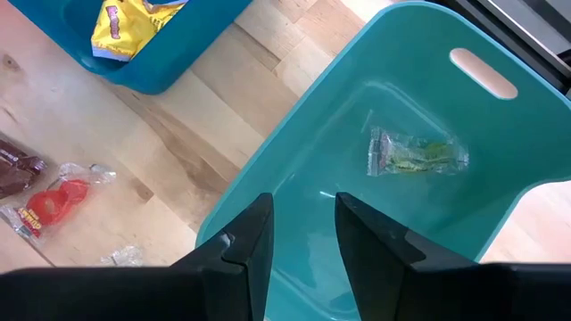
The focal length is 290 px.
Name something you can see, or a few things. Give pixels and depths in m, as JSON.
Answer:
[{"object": "teal bin", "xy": [419, 80], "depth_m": 0.212}]

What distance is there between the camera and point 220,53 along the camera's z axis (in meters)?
0.234

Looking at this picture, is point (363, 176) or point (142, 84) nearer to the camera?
point (142, 84)

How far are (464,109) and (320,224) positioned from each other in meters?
0.132

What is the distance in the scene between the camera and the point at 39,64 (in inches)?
8.90

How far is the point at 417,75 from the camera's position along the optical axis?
0.209 metres

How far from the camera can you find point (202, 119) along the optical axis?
22.8 cm

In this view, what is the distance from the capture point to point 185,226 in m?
0.218

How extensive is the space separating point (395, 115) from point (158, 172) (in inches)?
7.46

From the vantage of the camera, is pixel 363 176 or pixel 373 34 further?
pixel 363 176

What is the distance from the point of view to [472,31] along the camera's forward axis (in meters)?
0.162

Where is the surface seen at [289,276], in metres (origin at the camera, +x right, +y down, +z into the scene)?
(0.004, 0.088, 0.216)

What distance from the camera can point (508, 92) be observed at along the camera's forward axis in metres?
0.185

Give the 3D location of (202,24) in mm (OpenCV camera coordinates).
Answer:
(-56, -92, 197)

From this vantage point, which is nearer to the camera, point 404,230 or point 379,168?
point 404,230

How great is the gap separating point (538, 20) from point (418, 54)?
146 mm

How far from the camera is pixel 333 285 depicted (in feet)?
0.710

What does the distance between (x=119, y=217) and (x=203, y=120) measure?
0.096 meters
